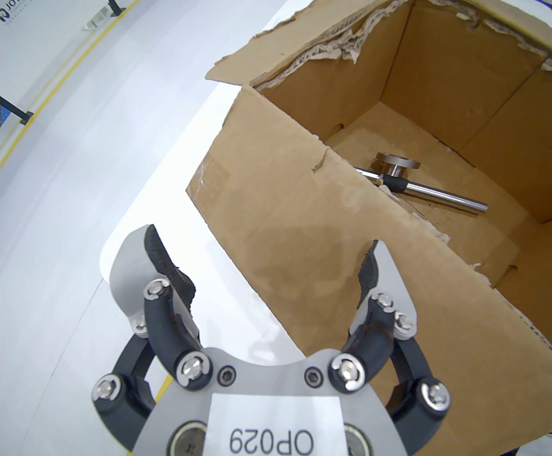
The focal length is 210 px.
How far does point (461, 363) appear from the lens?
0.087m

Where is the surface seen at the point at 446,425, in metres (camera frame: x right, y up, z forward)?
(0.094, -0.101, 0.095)

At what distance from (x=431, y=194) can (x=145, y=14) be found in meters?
2.967

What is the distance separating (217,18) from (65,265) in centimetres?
210.2

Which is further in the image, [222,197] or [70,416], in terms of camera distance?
[70,416]

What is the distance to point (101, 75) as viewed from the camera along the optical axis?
163.8 centimetres

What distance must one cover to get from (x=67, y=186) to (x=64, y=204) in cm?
14.2

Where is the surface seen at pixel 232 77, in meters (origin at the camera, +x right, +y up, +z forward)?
(-0.034, 0.147, 0.191)

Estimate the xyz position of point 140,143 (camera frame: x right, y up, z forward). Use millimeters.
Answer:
(-810, 569, 1285)

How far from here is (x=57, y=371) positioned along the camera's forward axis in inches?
36.80

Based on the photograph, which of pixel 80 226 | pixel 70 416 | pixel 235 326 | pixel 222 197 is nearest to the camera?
pixel 222 197

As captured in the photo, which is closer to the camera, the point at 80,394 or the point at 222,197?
the point at 222,197

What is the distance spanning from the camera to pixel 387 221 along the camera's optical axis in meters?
0.103

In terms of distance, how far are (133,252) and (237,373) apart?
60mm

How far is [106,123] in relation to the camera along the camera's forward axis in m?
1.421

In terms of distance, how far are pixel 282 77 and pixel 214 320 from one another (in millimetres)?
278

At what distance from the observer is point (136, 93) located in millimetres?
1452

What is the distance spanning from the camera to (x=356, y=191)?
11.0 cm

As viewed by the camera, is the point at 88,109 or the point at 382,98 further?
the point at 88,109

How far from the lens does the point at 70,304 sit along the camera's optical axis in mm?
1034

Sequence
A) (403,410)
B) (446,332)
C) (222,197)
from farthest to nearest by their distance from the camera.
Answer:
(222,197) → (446,332) → (403,410)

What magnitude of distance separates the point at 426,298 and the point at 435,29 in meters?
0.296

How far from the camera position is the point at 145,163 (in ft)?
4.025
